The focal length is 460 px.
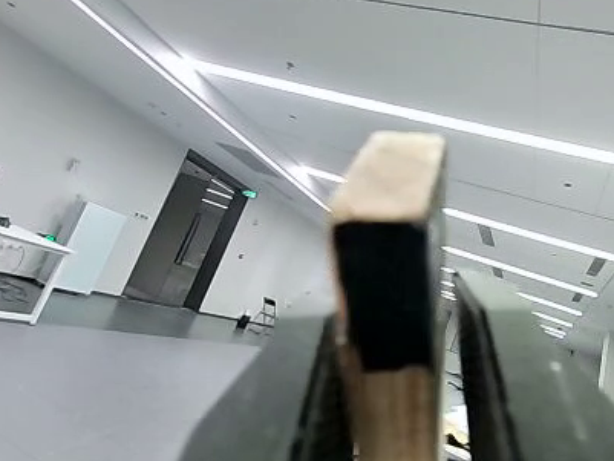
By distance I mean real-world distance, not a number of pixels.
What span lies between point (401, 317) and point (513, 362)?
19 mm

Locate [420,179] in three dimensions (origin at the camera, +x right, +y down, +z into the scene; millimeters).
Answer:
(16, -7, 65)

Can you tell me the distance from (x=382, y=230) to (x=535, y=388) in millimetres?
31

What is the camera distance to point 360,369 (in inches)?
2.55

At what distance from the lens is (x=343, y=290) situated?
0.06 metres

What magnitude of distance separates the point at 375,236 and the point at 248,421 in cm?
2.8

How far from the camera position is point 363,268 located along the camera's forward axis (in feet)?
0.20

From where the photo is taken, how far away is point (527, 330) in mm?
70

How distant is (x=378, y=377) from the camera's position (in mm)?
65

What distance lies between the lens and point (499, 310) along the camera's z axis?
0.245ft

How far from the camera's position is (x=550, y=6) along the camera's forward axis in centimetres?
206.9

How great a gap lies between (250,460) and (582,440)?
0.04 meters

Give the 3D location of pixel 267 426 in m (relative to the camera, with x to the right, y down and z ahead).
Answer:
(-0.005, 0.024, 0.057)

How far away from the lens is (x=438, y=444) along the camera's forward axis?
7.1cm

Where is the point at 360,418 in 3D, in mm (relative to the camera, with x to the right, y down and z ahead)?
(8, 29, 69)

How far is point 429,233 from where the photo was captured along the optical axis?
56 mm
